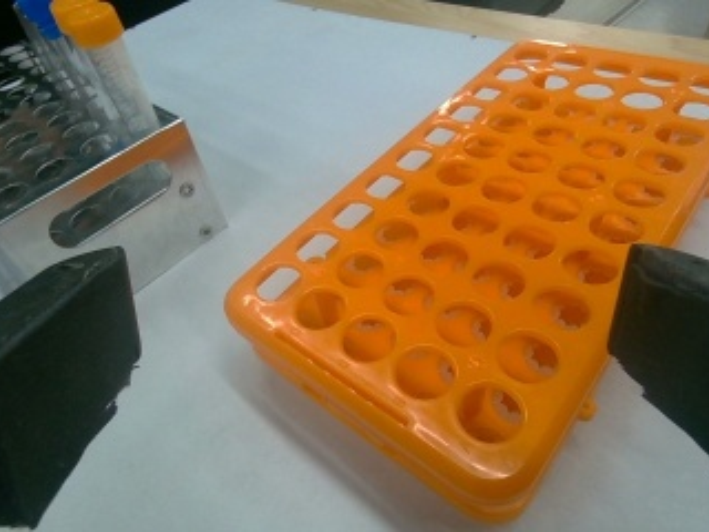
What's the distance to the surface at 379,428 from the camera position?
Approx. 0.146 metres.
distance from camera to the surface at 555,433?
Approx. 0.134 metres.
The surface at 459,196 nearer to the lens than the surface at 289,213? Answer yes or no.
Yes.
What depth would a depth sensor at the camera report for the surface at 76,162?
Approx. 0.222 metres.
what's the real distance the surface at 76,162 to the surface at 555,433
Approx. 0.227 metres.
